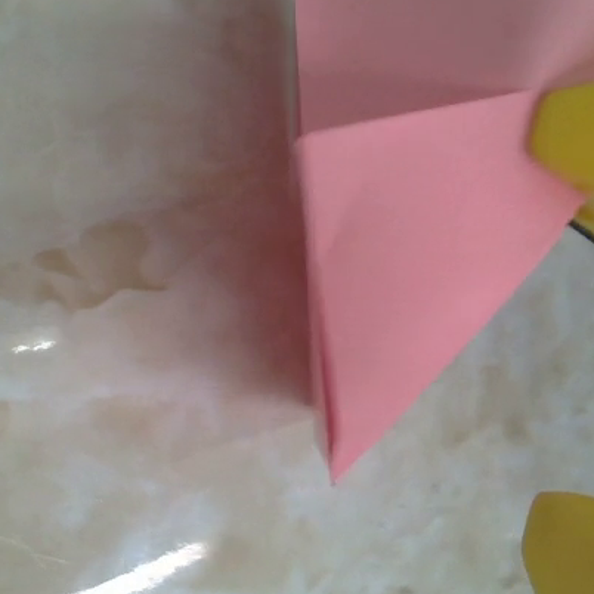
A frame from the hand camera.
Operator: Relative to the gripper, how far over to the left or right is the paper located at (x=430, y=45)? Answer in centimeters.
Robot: About 4.1 cm to the right.
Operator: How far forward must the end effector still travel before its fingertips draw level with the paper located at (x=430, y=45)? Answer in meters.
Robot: 0.066 m or so.
